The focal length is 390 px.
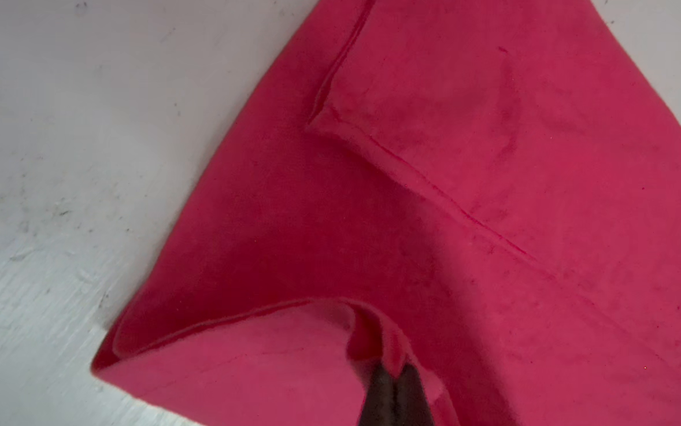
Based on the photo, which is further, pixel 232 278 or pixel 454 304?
pixel 454 304

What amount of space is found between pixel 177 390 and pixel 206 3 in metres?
0.133

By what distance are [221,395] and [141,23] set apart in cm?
13.1

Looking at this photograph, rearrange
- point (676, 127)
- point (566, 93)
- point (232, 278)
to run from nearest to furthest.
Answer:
point (232, 278)
point (566, 93)
point (676, 127)

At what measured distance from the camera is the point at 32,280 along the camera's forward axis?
0.477ft

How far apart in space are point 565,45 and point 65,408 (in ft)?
0.835

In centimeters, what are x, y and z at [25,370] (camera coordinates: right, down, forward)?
(-10.4, 4.8, 15.2)

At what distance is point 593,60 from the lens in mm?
185

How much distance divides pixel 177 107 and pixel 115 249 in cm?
5.1

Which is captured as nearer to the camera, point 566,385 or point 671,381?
point 566,385

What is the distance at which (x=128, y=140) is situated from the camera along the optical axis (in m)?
0.142

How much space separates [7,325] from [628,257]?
0.977 ft

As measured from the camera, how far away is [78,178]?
141 mm

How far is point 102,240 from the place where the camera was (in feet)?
0.484

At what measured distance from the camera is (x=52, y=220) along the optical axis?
14.2 centimetres

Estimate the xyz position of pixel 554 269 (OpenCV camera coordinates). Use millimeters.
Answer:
(119, 29, 206)

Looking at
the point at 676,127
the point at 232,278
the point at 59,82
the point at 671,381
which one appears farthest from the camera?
the point at 671,381

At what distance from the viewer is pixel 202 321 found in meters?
0.159

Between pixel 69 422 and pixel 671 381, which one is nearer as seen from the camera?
pixel 69 422

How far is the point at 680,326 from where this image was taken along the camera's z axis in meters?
0.257

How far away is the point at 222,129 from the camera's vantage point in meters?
0.149

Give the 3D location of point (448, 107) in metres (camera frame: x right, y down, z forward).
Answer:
(0.049, -0.045, 0.165)
